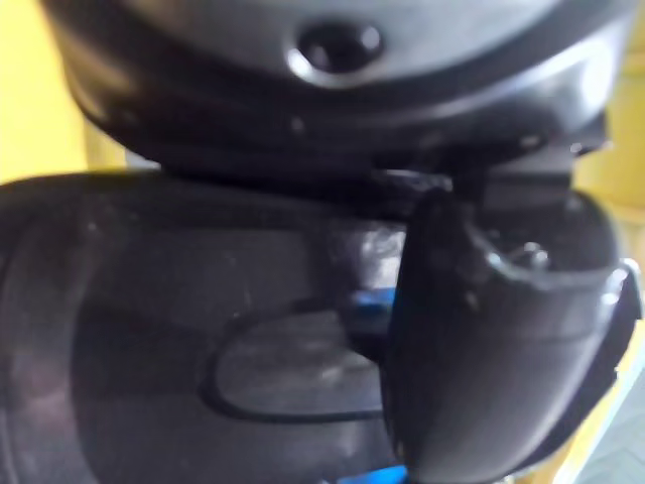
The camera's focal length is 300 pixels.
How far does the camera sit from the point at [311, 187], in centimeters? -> The depth is 6.0 centimeters.
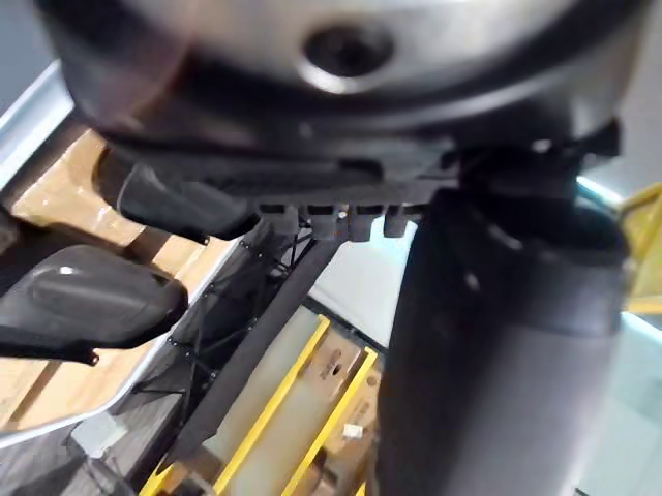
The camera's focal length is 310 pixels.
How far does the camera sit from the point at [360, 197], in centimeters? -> The depth is 7.0 centimeters.
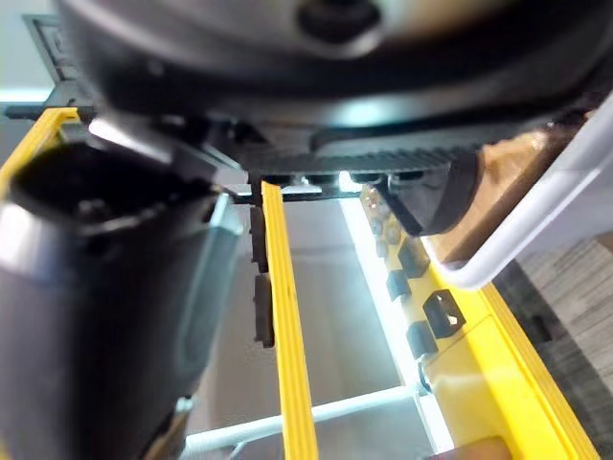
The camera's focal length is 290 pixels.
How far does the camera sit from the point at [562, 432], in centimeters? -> The depth is 54.7 centimeters.
